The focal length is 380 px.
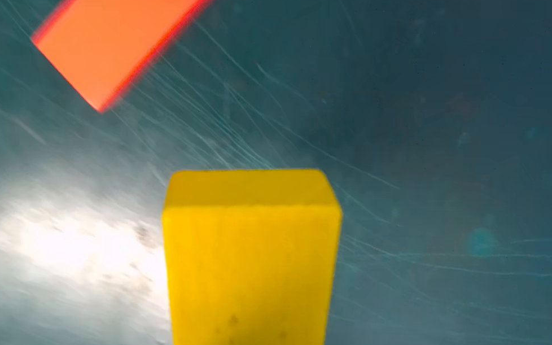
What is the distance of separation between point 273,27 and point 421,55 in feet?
0.185

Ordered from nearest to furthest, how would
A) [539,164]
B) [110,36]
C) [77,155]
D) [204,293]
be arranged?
[204,293], [110,36], [77,155], [539,164]

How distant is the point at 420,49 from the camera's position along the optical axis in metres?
0.152

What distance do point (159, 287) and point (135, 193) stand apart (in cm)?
4.0

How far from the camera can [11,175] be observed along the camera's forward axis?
141 millimetres

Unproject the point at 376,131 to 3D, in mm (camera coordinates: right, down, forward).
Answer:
(38, -15, 156)

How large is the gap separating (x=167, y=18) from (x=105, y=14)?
20 mm

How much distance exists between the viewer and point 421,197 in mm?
163

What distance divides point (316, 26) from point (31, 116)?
0.114m

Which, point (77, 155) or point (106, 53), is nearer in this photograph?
point (106, 53)

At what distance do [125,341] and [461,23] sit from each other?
7.17 inches

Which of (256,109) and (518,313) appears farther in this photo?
(518,313)

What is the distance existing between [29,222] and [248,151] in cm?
9.6

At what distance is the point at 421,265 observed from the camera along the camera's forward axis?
17.0 centimetres

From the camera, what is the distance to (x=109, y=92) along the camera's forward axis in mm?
123

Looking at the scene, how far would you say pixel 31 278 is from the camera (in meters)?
0.151

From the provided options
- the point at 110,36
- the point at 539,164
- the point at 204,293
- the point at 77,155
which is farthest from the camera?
the point at 539,164

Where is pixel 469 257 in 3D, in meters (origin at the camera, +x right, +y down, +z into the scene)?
(0.079, 0.034, 0.171)

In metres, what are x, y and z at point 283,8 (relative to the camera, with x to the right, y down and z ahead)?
(0.002, -0.055, 0.142)

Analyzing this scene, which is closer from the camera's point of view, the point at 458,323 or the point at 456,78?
the point at 456,78

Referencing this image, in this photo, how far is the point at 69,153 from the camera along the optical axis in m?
0.143

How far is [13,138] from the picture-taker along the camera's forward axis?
0.139 meters

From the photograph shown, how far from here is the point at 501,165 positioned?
6.47 inches
